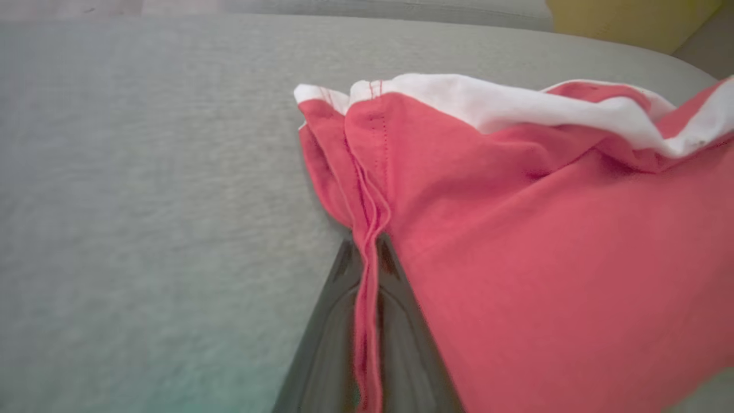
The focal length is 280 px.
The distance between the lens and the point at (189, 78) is 140 millimetres.
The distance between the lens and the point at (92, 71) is 134 millimetres.
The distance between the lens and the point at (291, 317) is 88 millimetres.
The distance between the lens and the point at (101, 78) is 131 millimetres.
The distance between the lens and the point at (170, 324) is 81 millimetres.
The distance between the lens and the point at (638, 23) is 470 millimetres.
